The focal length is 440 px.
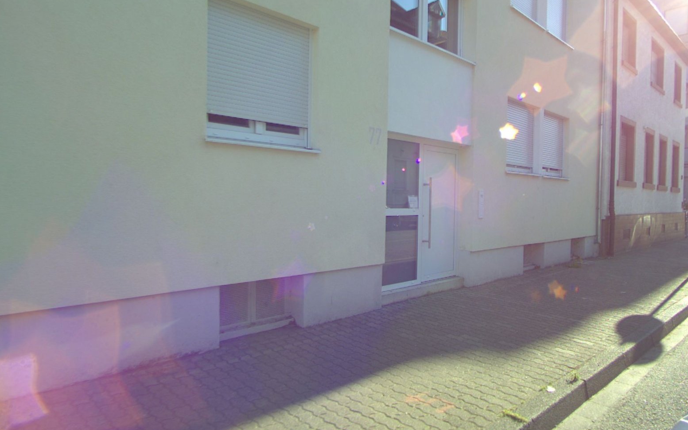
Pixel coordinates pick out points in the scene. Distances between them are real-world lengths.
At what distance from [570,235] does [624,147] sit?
4659 mm

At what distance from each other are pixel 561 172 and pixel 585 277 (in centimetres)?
263

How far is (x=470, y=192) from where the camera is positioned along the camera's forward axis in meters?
7.01

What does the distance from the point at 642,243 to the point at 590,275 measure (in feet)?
21.9

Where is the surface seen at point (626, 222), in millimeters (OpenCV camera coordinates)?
(7602, 185, 11897)

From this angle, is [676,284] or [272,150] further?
[676,284]

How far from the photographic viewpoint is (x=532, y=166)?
8658 mm

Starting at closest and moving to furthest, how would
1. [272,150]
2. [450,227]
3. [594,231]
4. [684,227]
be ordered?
[272,150] < [450,227] < [594,231] < [684,227]

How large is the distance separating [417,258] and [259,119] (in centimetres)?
317

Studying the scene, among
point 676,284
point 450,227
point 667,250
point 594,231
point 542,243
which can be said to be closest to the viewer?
point 450,227

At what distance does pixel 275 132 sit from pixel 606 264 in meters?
8.26

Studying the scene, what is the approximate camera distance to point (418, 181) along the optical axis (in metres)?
6.31

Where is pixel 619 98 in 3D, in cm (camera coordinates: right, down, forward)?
(719, -293, 1141)

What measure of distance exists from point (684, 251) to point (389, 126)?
11.7 meters

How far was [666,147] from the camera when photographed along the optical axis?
15585 millimetres

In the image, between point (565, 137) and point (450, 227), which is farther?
point (565, 137)

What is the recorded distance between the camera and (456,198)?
7.07 metres

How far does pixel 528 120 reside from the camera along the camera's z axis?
8.39 m

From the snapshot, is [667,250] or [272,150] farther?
[667,250]

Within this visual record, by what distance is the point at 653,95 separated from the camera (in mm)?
13667

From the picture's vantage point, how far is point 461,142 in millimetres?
6946

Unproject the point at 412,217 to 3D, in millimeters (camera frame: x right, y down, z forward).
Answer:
(994, 26, 6347)

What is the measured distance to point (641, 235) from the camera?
13049 mm
